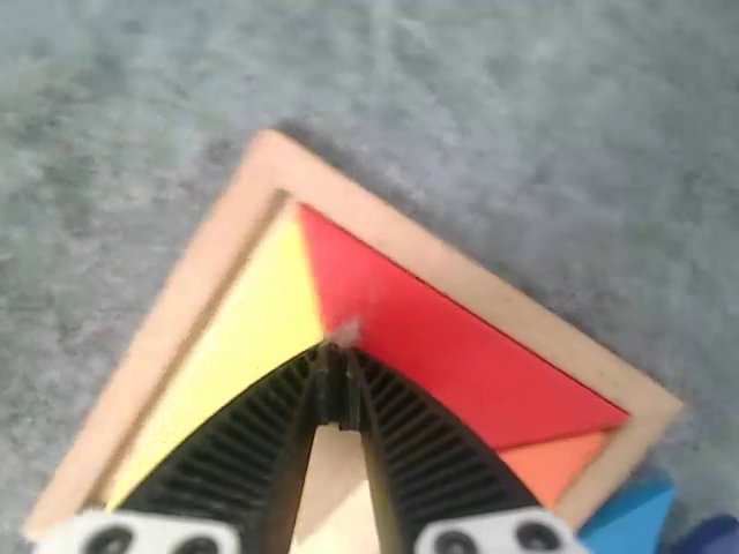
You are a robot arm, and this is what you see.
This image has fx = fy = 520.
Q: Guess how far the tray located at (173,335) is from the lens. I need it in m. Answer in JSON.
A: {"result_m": 0.125}
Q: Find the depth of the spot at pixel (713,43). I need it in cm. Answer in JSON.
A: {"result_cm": 11.4}
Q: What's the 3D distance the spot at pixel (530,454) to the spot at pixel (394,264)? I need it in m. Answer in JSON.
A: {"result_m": 0.059}
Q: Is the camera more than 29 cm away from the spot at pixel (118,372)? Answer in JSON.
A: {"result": false}
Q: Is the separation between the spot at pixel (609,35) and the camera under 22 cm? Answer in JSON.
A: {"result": true}
